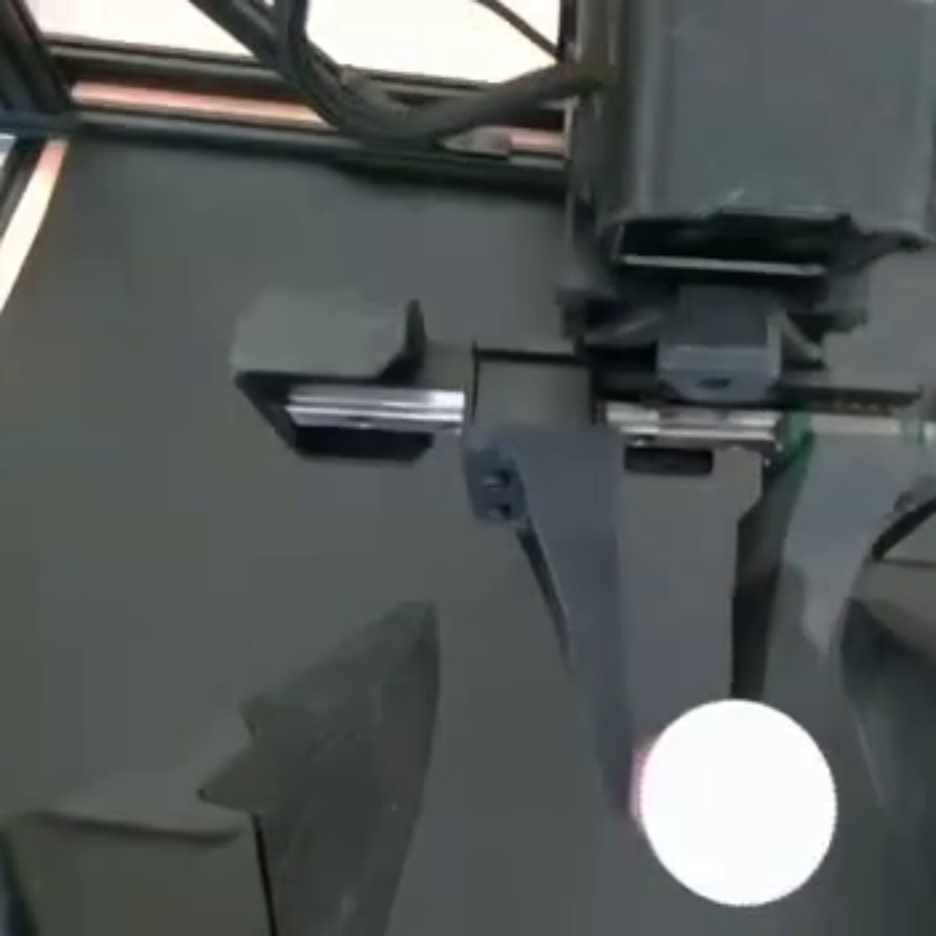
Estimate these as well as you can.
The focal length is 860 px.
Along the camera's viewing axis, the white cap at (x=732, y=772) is 11.9 centimeters out.
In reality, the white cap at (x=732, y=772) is 2.7 centimeters wide.
